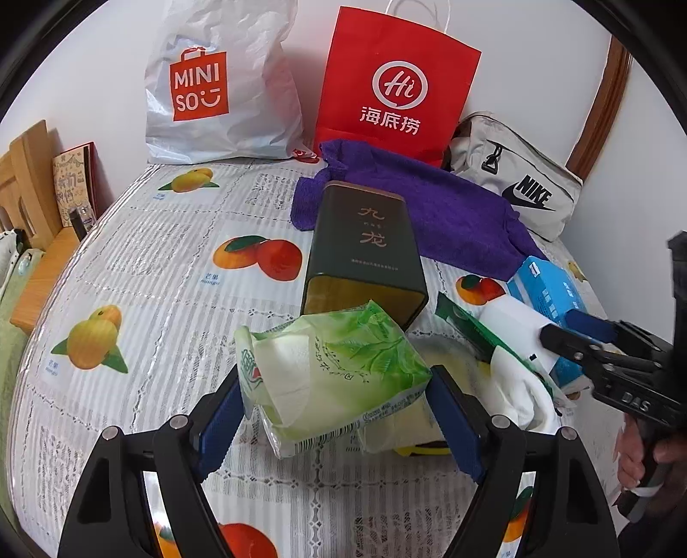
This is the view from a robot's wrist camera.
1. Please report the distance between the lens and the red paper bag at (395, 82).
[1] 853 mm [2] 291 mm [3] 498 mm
2
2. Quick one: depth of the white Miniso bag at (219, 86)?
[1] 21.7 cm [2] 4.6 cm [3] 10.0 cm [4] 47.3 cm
1
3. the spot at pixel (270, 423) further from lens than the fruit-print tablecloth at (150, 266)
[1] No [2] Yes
1
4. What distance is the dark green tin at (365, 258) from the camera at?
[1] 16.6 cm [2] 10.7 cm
1
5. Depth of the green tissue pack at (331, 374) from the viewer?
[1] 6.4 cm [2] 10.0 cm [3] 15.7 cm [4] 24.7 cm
2
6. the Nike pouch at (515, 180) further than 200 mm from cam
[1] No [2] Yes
2
